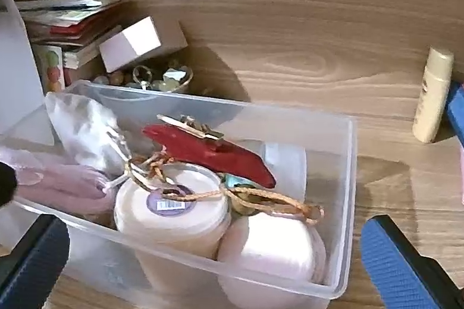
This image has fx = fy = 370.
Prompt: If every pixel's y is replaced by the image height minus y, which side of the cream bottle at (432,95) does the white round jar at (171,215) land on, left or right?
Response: left

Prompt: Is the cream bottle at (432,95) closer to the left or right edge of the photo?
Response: right

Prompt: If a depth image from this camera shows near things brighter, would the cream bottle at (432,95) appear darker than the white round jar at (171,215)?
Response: yes

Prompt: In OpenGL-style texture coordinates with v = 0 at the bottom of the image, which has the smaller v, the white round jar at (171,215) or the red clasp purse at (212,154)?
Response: the white round jar

